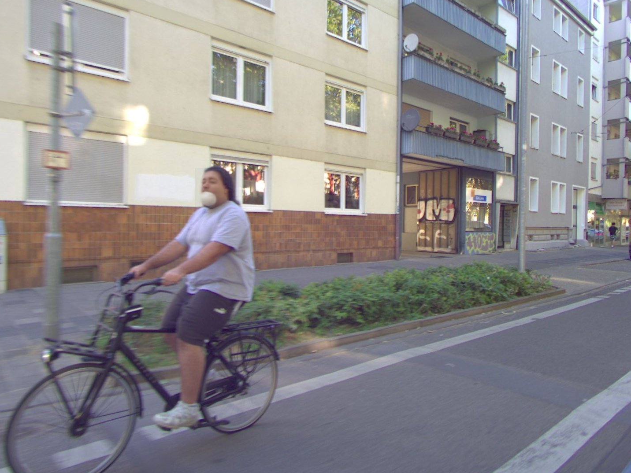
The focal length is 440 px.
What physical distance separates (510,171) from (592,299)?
14.1 meters

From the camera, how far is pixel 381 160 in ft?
51.0

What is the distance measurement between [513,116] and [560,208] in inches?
279

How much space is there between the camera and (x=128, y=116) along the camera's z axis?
32.1 ft

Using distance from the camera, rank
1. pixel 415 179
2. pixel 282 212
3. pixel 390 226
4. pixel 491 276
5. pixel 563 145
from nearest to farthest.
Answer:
pixel 491 276
pixel 282 212
pixel 390 226
pixel 415 179
pixel 563 145

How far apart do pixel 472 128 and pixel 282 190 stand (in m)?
12.7

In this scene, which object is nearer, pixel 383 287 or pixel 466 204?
pixel 383 287

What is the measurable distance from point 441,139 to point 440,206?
12.8 feet

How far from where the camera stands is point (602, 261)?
18240 millimetres

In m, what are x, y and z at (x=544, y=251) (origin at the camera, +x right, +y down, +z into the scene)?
(11.05, 0.71, 21.20)

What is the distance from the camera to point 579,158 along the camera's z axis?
92.0 feet

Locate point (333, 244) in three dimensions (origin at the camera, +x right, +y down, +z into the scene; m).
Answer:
(0.59, 0.25, 14.10)

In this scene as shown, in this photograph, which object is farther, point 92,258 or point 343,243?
point 343,243

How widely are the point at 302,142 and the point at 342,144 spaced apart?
1.68 m

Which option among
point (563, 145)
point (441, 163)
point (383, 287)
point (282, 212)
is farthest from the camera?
point (563, 145)

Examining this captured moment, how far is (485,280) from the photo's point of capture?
9.16 metres

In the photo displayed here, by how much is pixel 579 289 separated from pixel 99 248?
37.8ft

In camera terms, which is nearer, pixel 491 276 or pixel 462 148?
pixel 491 276

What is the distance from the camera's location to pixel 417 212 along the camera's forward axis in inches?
837

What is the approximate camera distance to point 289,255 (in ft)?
42.5

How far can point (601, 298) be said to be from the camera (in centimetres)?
969

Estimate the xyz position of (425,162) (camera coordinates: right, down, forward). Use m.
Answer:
(4.78, -3.10, 18.87)

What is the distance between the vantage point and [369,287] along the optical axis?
782 centimetres
